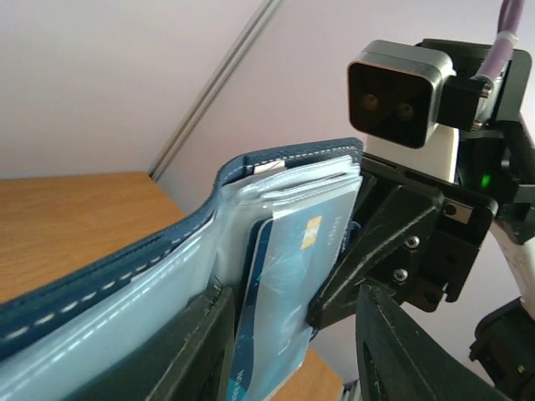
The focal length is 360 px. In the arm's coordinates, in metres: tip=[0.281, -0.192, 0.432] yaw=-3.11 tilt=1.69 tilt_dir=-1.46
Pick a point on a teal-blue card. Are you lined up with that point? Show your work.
Teal-blue card: pixel (284, 281)
Spot straight below the gripper: (235, 371)
Error right in the picture ~ 0.001 m
Error up in the picture ~ 0.019 m
Picture right, in the arm's axes = (cos(yaw), sin(yaw)) = (cos(-3.11), sin(-3.11)) = (-1.000, -0.032)
Picture up, in the arm's axes = (-sin(yaw), cos(yaw)) = (0.032, -1.000)
Move = error right * picture right + error up * picture up = 0.001 * (-1.000, -0.032) + 0.019 * (0.032, -1.000) = (0.000, -0.019) m
New position = tip + move = (0.281, -0.192) + (0.000, -0.019) = (0.281, -0.211) m
Length of the move = sqrt(0.000**2 + (-0.019)**2) = 0.019 m
Lined up (within 0.02 m)? 0.019 < 0.02, so yes
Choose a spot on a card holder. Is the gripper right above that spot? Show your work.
Card holder: pixel (139, 263)
Spot straight below the gripper: (235, 371)
Error right in the picture ~ -0.039 m
Error up in the picture ~ -0.023 m, after correcting for the viewing angle (in raw pixels, the point is above the landing spot)
Picture right, in the arm's axes = (cos(yaw), sin(yaw)) = (cos(-3.11), sin(-3.11)) = (-1.000, -0.032)
Picture up, in the arm's axes = (-sin(yaw), cos(yaw)) = (0.032, -1.000)
Move = error right * picture right + error up * picture up = -0.039 * (-1.000, -0.032) + (-0.023) * (0.032, -1.000) = (0.038, 0.024) m
New position = tip + move = (0.281, -0.192) + (0.038, 0.024) = (0.319, -0.168) m
Length of the move = sqrt(0.038**2 + 0.024**2) = 0.045 m
Lined up (within 0.02 m)? 0.045 >= 0.02, so no
